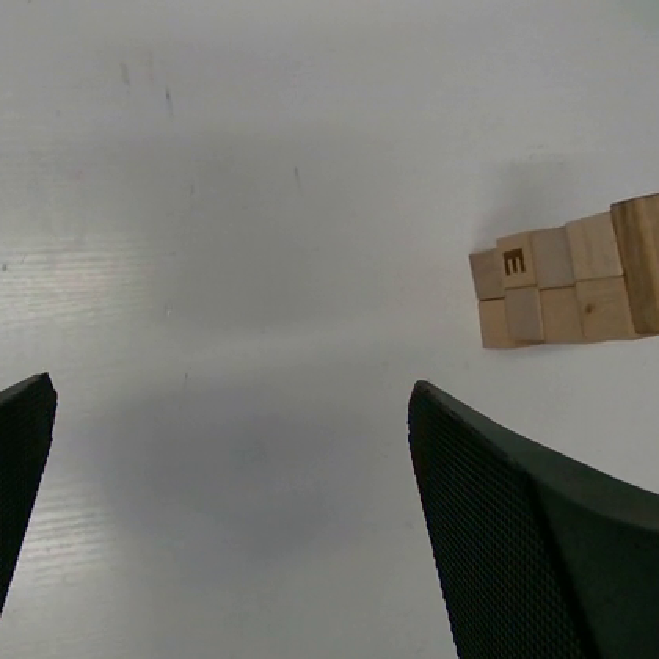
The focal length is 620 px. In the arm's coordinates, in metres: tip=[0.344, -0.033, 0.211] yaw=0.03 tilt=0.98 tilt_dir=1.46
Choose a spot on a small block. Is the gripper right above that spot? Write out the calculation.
Small block: at (590, 236)
Spot straight below the gripper: (173, 374)
Gap right in the image ≈ 0.188 m
Gap up in the image ≈ 0.067 m
Image right, in the arm's axes = (cos(yaw), sin(yaw)) = (cos(0.03), sin(0.03)) = (1.000, 0.030)
Image up, in the arm's axes = (-sin(yaw), cos(yaw)) = (-0.030, 1.000)
Move = gap right · image right + gap up · image up = 0.188 · (1.000, 0.030) + 0.067 · (-0.030, 1.000) = (0.186, 0.073) m
Target = tip + move = (0.344, -0.033) + (0.186, 0.073) = (0.530, 0.040) m
Length of the move = √(0.186² + 0.073²) = 0.200 m
Lined up (within 0.02 m)? 0.200 ≥ 0.02, so no
